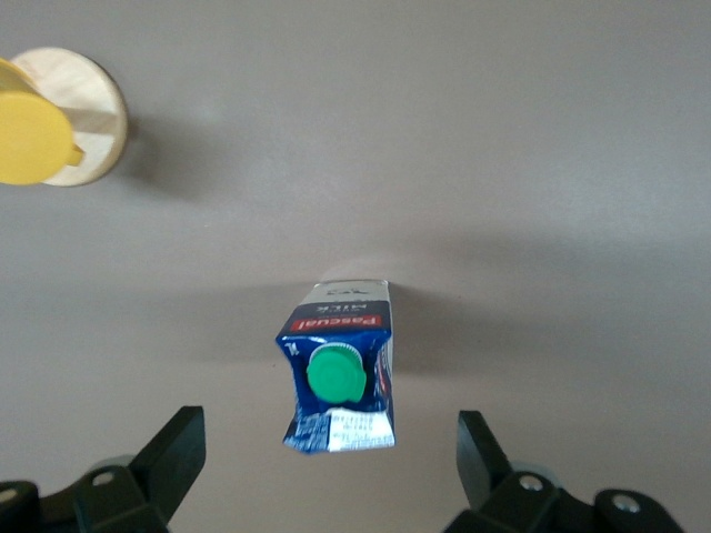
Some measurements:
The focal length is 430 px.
[request] Along the approach axis, how far is the green cap seen at (337, 374) ahead of the jaws?
A) 14.7 cm
B) 4.6 cm
C) 8.2 cm
D) 2.5 cm
[reply] C
